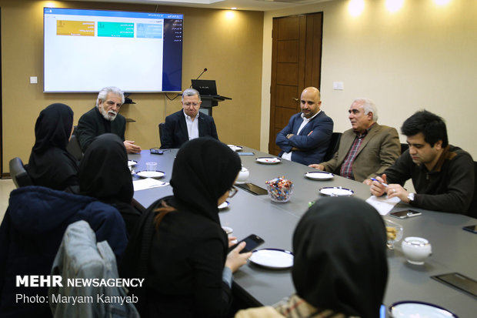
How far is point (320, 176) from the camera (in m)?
3.627
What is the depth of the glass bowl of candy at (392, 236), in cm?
210.7
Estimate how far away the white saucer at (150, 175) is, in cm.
358.6
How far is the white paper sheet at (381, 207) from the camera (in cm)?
285.0
